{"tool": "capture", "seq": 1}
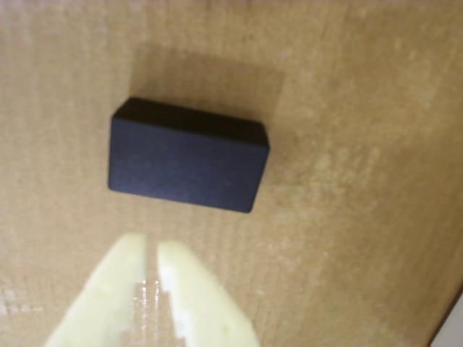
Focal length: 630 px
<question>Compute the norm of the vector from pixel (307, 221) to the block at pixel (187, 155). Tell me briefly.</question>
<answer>About 5.2 cm, straight-line.</answer>
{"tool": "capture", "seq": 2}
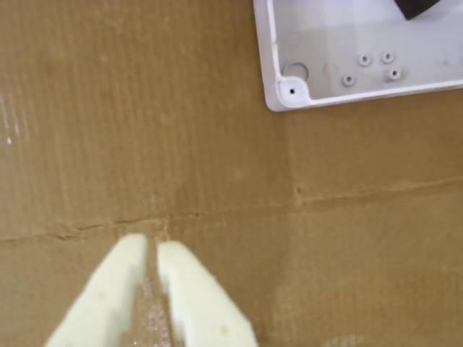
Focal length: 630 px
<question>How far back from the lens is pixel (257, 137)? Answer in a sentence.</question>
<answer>The camera is 24.7 cm from pixel (257, 137).</answer>
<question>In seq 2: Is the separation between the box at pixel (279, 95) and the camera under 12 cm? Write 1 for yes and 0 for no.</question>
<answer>0</answer>
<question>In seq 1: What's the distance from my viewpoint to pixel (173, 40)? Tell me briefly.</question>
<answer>Depth: 13.4 cm.</answer>
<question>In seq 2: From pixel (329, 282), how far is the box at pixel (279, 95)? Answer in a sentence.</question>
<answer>I'd say 8.1 cm.</answer>
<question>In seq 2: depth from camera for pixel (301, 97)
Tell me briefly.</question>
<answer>About 21.4 cm from the camera.</answer>
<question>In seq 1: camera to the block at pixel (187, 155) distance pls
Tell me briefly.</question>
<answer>13.4 cm from the camera.</answer>
